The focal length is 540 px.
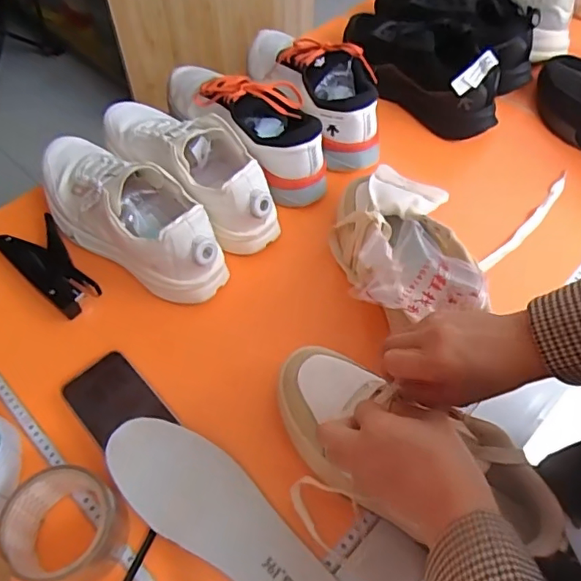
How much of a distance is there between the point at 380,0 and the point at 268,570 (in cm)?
87.2

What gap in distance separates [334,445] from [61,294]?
359mm

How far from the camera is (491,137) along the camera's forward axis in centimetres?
75.2

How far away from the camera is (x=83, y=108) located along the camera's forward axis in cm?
186.6

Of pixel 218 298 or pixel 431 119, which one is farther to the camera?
pixel 431 119

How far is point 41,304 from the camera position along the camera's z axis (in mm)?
609

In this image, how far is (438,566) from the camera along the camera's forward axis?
0.334 m

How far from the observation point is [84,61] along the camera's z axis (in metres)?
2.060

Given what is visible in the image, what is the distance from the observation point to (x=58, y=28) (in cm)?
199.5

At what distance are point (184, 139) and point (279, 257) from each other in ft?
0.573

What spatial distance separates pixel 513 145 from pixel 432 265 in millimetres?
385

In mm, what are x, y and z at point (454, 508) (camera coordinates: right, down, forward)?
(109, 145, 359)

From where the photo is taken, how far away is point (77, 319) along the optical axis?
0.598 meters

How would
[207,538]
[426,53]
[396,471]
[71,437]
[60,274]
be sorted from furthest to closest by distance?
[426,53] > [60,274] > [71,437] > [207,538] > [396,471]

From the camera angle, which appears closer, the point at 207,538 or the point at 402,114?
the point at 207,538

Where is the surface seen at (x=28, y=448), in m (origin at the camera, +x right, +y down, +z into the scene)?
(-0.260, 0.157, 0.534)

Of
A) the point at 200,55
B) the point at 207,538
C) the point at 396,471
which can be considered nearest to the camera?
the point at 396,471

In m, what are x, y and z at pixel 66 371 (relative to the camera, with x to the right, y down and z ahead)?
(-0.235, 0.085, 0.565)

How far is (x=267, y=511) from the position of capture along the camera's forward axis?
487 millimetres

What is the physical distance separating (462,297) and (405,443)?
0.509 ft

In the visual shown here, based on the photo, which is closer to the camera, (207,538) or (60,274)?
(207,538)

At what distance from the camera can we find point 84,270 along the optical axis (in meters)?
0.629

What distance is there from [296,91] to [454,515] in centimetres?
52.6
